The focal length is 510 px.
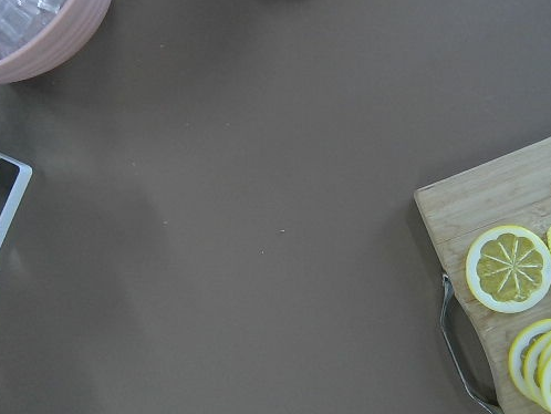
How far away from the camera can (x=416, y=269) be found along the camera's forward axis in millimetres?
371

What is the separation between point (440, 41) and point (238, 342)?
0.271 meters

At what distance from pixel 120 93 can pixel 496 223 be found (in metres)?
0.301

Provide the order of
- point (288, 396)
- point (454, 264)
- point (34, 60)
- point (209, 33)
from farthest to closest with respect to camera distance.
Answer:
point (209, 33), point (288, 396), point (454, 264), point (34, 60)

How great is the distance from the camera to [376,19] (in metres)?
0.386

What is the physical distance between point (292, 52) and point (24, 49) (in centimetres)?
18.3

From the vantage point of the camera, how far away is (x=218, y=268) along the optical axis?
392mm

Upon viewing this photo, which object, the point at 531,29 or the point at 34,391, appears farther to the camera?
the point at 34,391

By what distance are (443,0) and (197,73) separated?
196 millimetres

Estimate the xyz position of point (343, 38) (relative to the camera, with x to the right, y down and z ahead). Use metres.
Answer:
(0.052, -0.129, 0.389)

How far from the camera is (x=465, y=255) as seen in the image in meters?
0.355

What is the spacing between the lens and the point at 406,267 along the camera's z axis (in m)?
0.372

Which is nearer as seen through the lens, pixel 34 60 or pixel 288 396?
pixel 34 60

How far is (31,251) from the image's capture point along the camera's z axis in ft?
1.363

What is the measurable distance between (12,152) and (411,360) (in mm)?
349

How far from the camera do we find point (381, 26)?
0.385 m

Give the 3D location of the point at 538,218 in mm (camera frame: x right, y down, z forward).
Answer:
(183, 8, 349)

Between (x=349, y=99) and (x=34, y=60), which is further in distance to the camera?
(x=349, y=99)

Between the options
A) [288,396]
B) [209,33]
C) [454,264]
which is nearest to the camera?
[454,264]

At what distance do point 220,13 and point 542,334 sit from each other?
13.07 inches

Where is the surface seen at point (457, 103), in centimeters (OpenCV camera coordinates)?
(13.5, -7.7, 37.4)

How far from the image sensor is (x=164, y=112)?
406 mm

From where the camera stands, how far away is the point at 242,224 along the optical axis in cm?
39.2
